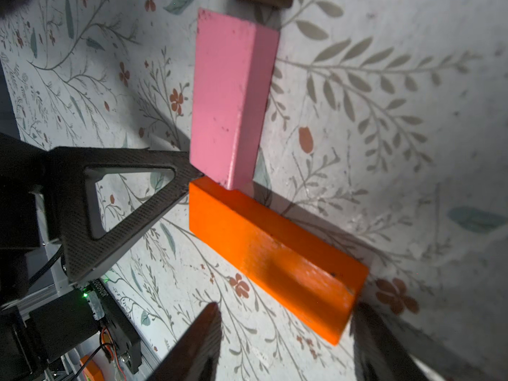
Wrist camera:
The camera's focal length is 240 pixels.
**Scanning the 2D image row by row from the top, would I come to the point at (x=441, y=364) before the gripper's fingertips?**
no

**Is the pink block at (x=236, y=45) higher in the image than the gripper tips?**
yes

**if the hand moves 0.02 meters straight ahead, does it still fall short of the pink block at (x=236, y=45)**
yes

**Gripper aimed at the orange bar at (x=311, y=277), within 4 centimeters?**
yes

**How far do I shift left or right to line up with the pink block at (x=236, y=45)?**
1.9 centimeters left

